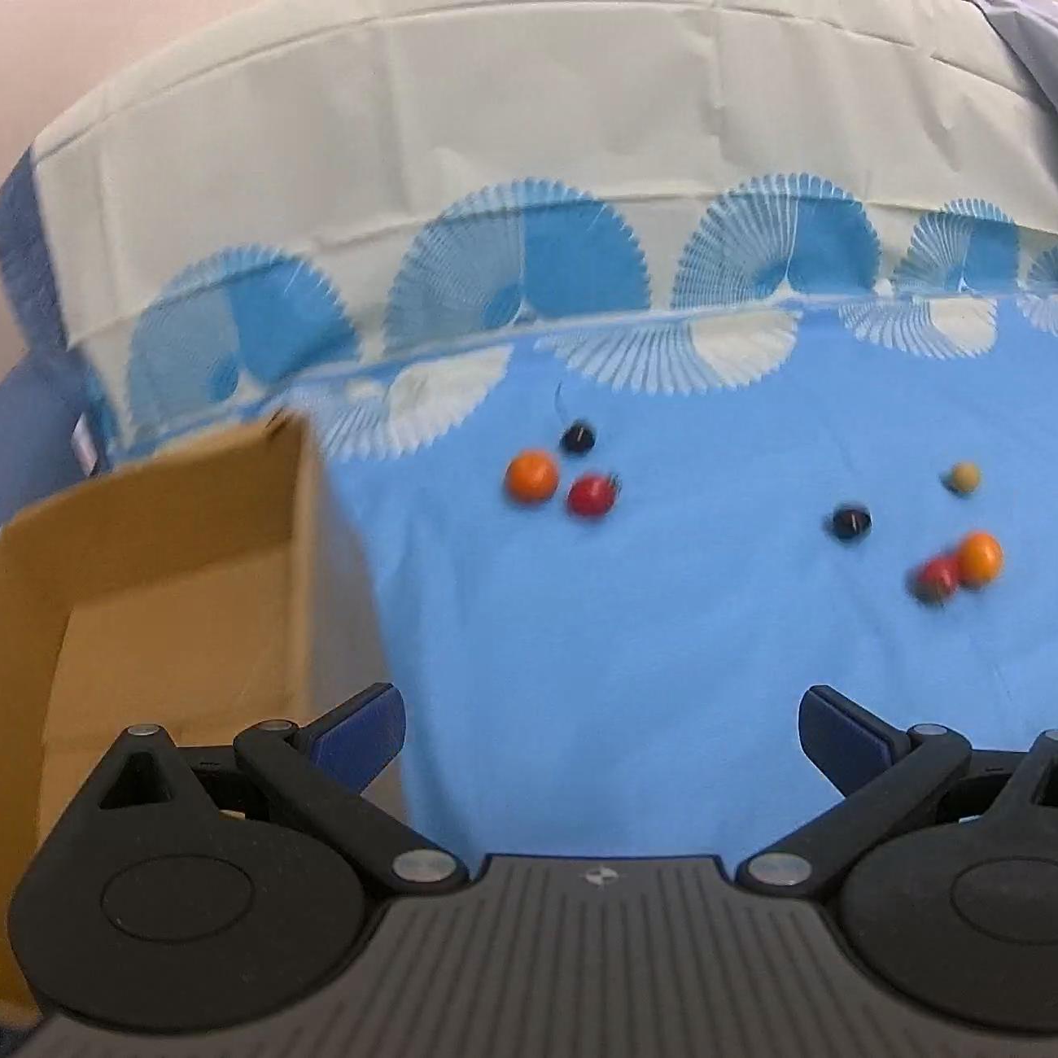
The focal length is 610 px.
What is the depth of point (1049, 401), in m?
0.506
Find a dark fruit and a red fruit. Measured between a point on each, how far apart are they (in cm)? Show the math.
Dark fruit: pixel (578, 436), depth ≈ 46.4 cm
Red fruit: pixel (592, 493), depth ≈ 41.7 cm
Gap in the image plane ≈ 5.0 cm
Depth gap = 46.4 − 41.7 = 4.7 cm
Distance = √(gap in the image plane² + depth gap²) = √(5.0² + 4.7²) = 6.9 cm
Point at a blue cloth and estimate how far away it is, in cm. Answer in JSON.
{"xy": [663, 633], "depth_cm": 36.2}
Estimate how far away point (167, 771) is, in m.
0.068
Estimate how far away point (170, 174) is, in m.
0.376
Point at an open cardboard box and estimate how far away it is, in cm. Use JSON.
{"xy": [158, 585], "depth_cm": 36.2}
